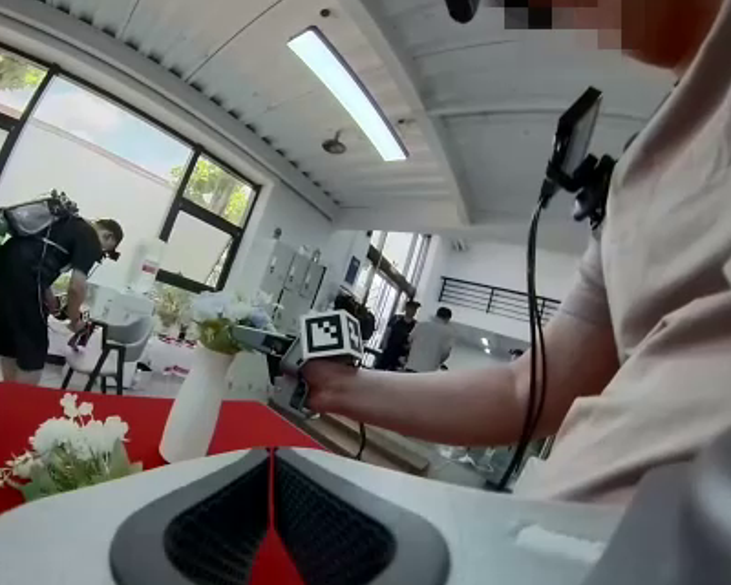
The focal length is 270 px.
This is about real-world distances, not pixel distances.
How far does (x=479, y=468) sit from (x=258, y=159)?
4235mm

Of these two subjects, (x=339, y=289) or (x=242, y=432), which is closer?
(x=242, y=432)

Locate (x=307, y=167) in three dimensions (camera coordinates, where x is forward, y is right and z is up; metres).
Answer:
(3.278, -0.648, 1.574)

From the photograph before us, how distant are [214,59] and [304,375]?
2.673 metres

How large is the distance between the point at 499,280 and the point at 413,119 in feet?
13.498

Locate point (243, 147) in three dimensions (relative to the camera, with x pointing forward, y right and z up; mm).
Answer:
(2666, -1236, 1642)

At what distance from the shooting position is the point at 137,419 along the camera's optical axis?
0.448 meters

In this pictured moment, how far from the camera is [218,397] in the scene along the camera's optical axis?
0.433m

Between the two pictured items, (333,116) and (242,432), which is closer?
(242,432)

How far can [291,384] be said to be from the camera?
14.94 inches

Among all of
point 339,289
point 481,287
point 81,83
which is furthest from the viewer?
point 481,287

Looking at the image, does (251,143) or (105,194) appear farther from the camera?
(251,143)

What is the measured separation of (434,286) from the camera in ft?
17.991

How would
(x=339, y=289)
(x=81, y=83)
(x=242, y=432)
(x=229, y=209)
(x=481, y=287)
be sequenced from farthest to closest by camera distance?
(x=481, y=287) > (x=339, y=289) > (x=229, y=209) > (x=81, y=83) > (x=242, y=432)

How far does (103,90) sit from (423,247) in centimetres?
530.4

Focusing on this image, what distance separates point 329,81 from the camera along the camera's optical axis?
4.920 ft

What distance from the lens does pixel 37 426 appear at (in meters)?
0.227

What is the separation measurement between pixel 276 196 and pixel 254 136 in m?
0.776

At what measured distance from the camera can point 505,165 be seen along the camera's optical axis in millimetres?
2404

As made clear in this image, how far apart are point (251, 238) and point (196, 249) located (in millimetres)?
674

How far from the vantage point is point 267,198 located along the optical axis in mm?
3126

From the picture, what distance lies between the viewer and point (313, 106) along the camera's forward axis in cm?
223.4

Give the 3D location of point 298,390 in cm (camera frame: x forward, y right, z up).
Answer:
(38.0, -9.2, -14.3)
